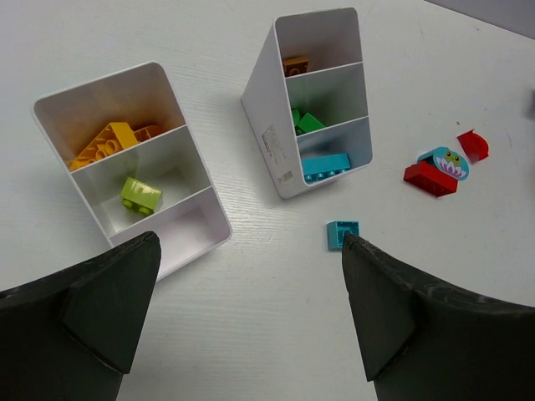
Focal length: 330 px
Q: In a horizontally flipped copy of this photo, which side of the long teal lego located at 322,167 would the red lego located at 424,175 be on: right or left?
A: left
Q: If this image were mirrored left-to-right, would the long teal lego located at 322,167 then be to the right or left of the red lego located at 424,175?
A: right
